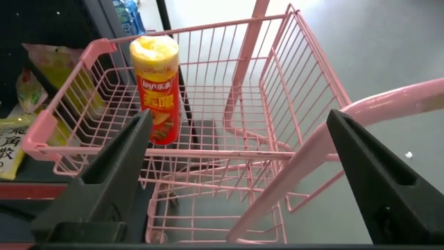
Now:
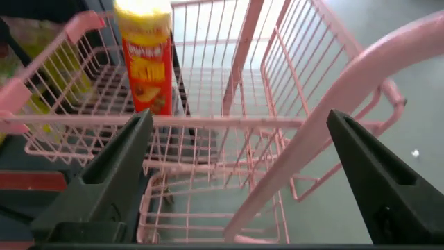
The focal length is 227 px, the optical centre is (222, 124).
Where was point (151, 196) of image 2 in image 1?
[158, 200]
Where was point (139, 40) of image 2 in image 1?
[152, 78]
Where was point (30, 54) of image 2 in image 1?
[48, 77]
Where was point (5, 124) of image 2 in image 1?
[41, 153]
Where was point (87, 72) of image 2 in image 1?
[99, 92]
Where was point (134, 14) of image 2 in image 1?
[147, 58]
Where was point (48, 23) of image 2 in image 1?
[63, 48]
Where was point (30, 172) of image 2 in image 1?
[51, 185]
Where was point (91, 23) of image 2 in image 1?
[103, 49]
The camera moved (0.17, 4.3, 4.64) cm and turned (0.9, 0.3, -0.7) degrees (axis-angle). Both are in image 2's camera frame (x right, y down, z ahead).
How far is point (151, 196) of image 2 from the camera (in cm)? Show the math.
In image 1: (158, 200)
Lens distortion: small
Corrected for the turn = (158, 200) rotated by (-0.9, -0.3, 0.7) degrees = (155, 203)
Disparity in y = 203 - 196 = 7 px, too small to triangulate
Depth by eye ≈ 86.0 cm
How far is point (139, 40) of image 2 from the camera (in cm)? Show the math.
In image 1: (152, 78)
Lens distortion: small
Corrected for the turn = (152, 78) rotated by (-0.9, -0.3, 0.7) degrees = (151, 81)
Disparity in y = 81 - 40 = 41 px
Pixels from centre = 81 - 124 = -43 px
Depth = (focal length * move down - pixels from centre * move ahead) / disparity = (227 * 4.3 - (-43) * 4.64) / 41 = (976.1 - (-199.52)) / 41 = 1175.62 / 41 = 28.7 cm
